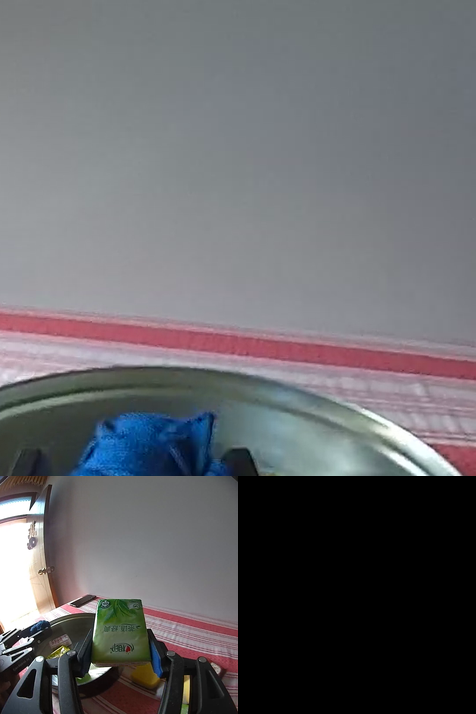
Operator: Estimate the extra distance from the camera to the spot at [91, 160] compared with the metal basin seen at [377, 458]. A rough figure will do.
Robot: 275 millimeters
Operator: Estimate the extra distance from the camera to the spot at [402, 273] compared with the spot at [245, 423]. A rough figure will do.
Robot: 269 millimeters
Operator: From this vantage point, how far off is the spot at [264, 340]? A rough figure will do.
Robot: 512 millimeters
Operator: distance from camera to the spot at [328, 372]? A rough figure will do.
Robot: 453 millimeters
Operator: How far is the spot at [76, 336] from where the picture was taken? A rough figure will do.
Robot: 475 millimeters
